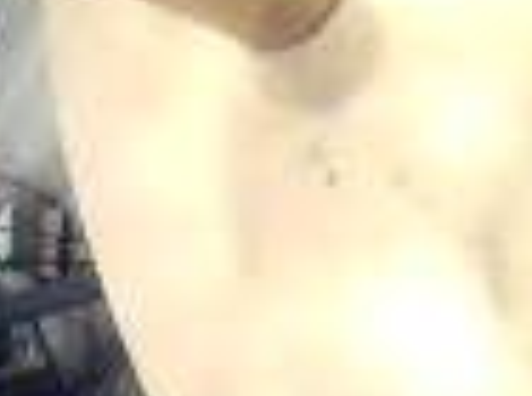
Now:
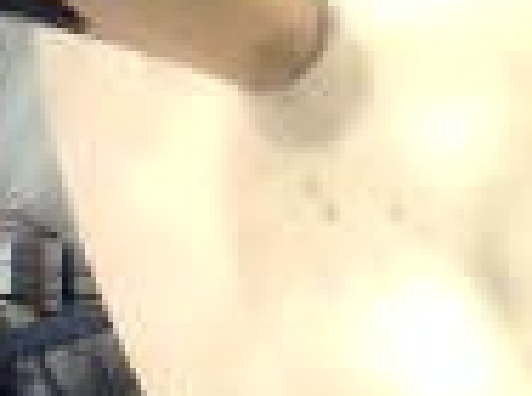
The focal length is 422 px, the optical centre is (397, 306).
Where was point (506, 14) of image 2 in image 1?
out of view
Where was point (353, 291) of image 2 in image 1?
[353, 263]
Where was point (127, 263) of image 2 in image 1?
[126, 224]
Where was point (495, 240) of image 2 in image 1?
[501, 217]
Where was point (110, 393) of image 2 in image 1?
[102, 362]
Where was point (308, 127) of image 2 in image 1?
[315, 89]
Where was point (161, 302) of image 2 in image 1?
[156, 267]
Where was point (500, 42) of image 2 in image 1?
[518, 17]
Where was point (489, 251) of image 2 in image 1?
[495, 229]
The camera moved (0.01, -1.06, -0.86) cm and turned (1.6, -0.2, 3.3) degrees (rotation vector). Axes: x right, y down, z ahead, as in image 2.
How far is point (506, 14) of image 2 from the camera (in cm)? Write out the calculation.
Same point in image 1: out of view, so can't triangulate
Estimated depth ~ 26.3 cm
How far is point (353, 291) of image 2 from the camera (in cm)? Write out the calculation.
Same point in image 1: (353, 263)
Lens distortion: small
Without the rotation = (353, 263) rotated by (-1.6, 0.2, -3.3) degrees = (353, 277)
Disparity in y = 277 - 291 = -14 px
Pixels from centre = 277 - 306 = -29 px
Depth = (focal length * move down - pixels from centre * move ahead) / disparity = (422 * (-1.06) - (-29) * (-0.86)) / (-14) = (-447.32 - 24.94) / (-14) = -472.26 / (-14) = 33.7 cm
